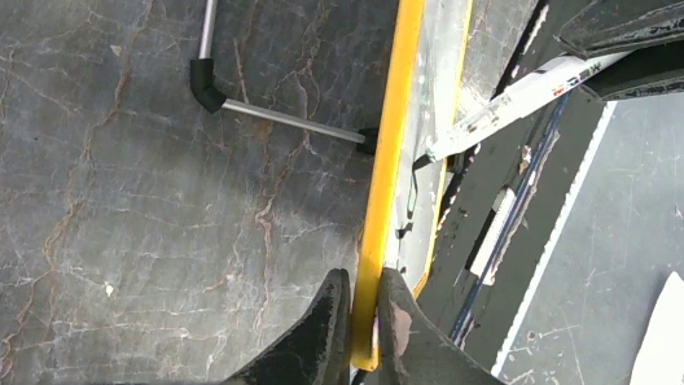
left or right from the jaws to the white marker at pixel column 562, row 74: Right
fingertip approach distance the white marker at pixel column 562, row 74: 4.8 centimetres
